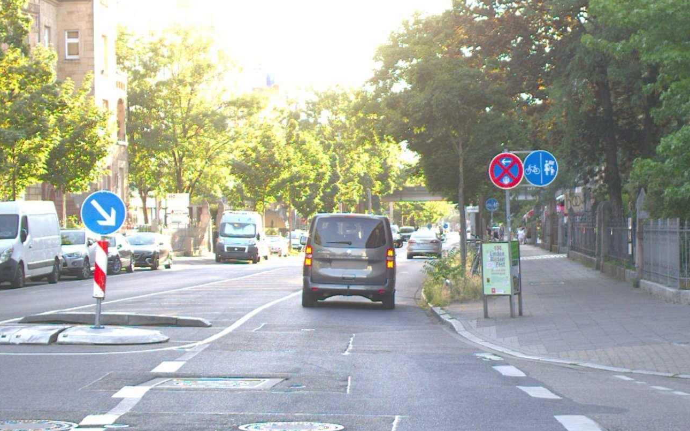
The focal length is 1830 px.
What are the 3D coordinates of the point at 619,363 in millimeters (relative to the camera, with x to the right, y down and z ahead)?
(3076, 1650, 20467)

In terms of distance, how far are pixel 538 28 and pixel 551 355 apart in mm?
28492

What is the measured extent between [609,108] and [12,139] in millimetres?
18421

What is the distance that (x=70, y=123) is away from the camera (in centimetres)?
6939

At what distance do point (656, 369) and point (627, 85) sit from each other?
1198 inches

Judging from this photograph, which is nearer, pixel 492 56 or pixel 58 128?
pixel 492 56

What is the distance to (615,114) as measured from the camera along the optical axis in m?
48.1

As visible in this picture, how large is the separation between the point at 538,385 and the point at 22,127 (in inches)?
1597

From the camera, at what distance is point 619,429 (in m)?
13.6

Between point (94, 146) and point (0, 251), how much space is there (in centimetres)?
1860

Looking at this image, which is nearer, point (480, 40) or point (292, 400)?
point (292, 400)

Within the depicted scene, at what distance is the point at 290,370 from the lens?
765 inches

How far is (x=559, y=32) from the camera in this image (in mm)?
48403

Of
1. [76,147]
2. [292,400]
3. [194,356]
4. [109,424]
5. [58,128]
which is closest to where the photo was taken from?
[109,424]

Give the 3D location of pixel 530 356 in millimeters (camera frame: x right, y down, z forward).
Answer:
(2284, 1719, 22455)

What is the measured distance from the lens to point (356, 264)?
1398 inches

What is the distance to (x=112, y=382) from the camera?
58.3ft

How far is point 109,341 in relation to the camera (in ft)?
76.9

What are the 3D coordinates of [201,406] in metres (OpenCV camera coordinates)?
(-1.22, 1.62, 15.63)

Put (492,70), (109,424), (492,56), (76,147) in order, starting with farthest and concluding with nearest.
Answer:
(76,147)
(492,70)
(492,56)
(109,424)

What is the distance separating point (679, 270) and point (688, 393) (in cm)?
1673

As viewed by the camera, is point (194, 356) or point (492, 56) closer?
point (194, 356)

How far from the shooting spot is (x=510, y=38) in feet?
161
